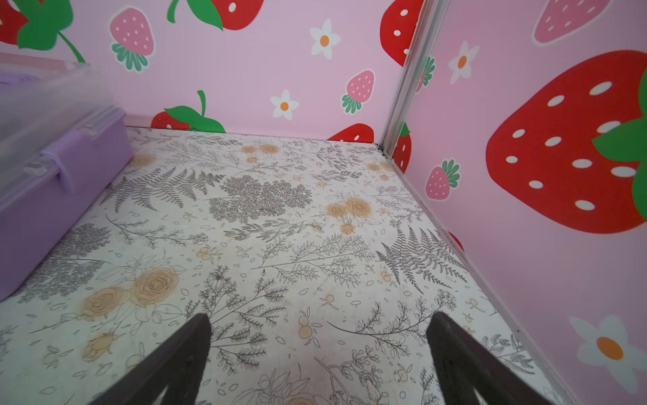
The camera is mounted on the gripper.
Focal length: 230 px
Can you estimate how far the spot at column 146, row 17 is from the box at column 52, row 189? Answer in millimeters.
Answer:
about 328mm
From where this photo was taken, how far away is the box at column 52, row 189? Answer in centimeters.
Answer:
about 22.9cm
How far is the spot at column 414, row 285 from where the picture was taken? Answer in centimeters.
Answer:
about 27.7cm
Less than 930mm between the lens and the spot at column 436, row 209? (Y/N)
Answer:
Y
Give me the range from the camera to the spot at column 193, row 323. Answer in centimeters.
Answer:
about 8.6cm
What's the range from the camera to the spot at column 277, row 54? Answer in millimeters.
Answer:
about 457mm
